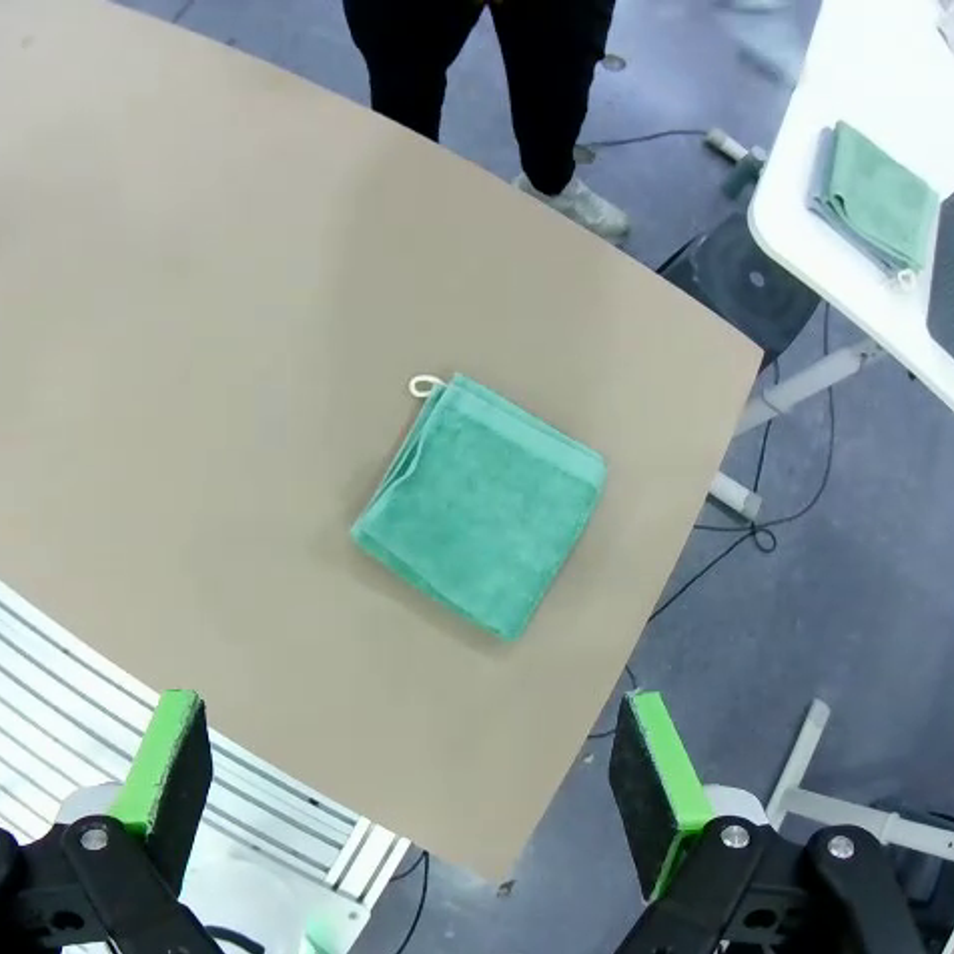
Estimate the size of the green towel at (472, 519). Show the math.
Real span ≈ 18.0 cm
Edge pixels: (429, 594), (532, 417)
Span in pixels = sqrt((532 - 429)^2 + (594 - 417)^2) = 205 px
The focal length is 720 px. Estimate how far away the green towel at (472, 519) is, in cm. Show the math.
Distance from the camera = focal length * real span / span in pixels = 720 * 18.0 / 205 = 63.2 cm
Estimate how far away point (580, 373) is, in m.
0.676
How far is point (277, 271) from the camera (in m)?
0.657
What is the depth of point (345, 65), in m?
1.745
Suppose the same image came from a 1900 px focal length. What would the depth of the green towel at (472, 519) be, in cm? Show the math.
Distance from the camera = focal length * real span / span in pixels = 1900 * 18.0 / 205 = 166.8 cm
